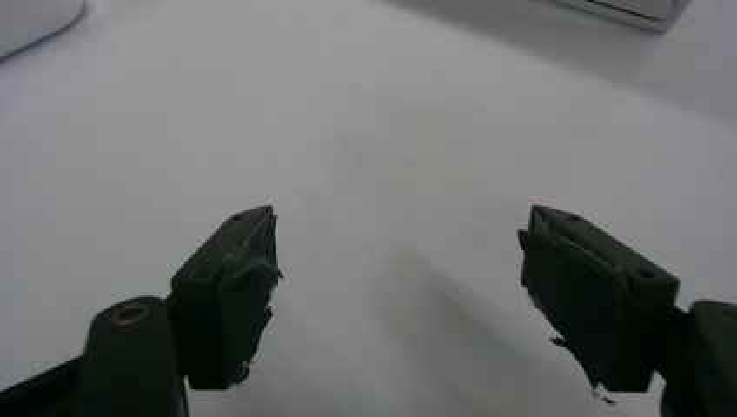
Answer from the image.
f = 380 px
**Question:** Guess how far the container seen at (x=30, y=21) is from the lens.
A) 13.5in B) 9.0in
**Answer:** B)

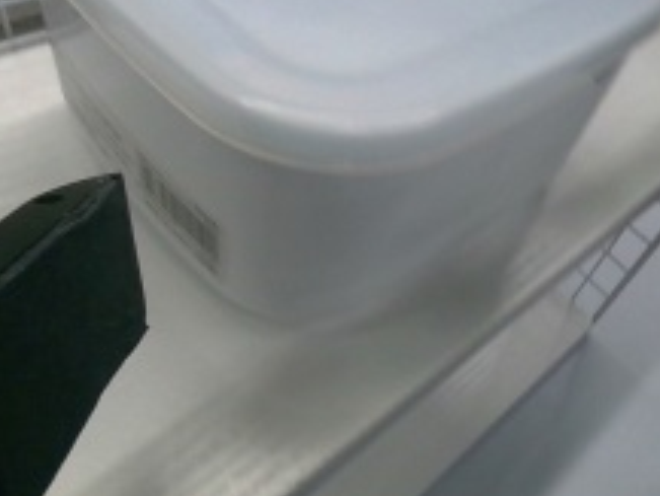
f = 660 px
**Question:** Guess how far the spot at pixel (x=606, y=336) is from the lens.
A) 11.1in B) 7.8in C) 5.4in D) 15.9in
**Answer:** D)

